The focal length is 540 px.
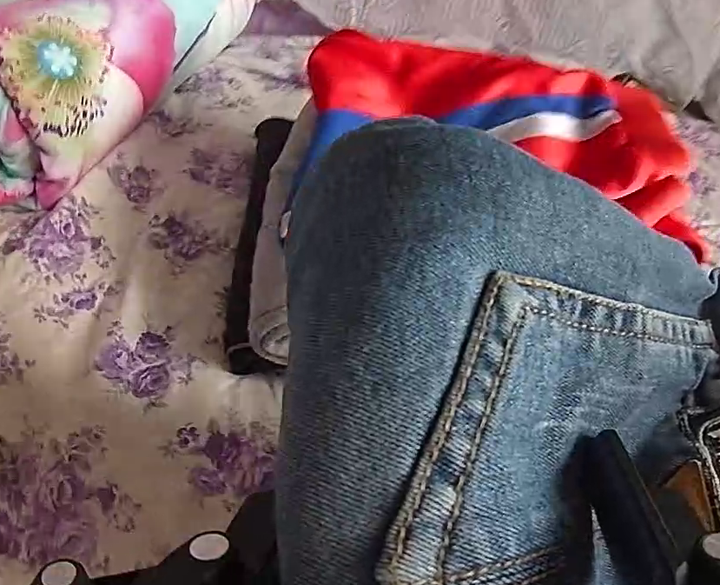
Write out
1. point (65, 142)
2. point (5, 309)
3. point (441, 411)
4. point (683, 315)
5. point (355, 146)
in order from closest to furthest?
1. point (441, 411)
2. point (355, 146)
3. point (683, 315)
4. point (5, 309)
5. point (65, 142)

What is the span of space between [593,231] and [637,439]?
0.168 feet

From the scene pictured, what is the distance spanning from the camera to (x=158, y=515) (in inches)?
7.85

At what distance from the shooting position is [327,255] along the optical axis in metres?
0.10

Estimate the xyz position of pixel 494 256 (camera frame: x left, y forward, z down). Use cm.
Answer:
(-2.5, 9.7, -0.7)

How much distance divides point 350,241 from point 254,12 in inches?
24.92

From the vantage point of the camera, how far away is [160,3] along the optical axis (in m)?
0.39

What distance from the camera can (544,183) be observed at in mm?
111

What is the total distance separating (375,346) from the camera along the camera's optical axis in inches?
3.29

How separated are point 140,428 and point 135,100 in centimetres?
25.0

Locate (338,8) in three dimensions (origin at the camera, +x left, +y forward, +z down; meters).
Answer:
(0.041, 0.608, -0.356)

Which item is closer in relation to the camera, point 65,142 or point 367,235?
point 367,235

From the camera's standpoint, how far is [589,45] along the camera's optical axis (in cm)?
56.1

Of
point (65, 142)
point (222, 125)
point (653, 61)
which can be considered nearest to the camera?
point (65, 142)

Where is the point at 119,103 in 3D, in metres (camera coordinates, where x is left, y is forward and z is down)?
(0.174, 0.333, -0.131)

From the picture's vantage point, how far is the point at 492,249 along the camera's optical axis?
0.321 feet

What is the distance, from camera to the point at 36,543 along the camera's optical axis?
17.1 centimetres

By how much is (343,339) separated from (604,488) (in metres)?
0.06

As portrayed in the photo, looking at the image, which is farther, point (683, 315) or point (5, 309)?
point (5, 309)

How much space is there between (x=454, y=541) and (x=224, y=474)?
0.17m

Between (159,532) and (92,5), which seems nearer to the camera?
(159,532)

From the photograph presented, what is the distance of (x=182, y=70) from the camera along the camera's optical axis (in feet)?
1.47

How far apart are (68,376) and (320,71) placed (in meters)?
0.22
